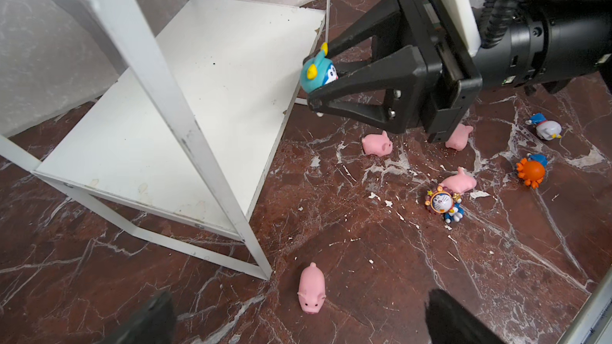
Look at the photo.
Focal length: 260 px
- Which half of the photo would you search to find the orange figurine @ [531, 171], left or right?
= right
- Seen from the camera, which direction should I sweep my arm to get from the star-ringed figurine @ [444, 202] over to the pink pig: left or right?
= left
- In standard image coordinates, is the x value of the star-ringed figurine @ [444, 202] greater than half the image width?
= yes
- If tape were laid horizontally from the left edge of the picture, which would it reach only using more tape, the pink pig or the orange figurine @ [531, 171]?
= the orange figurine
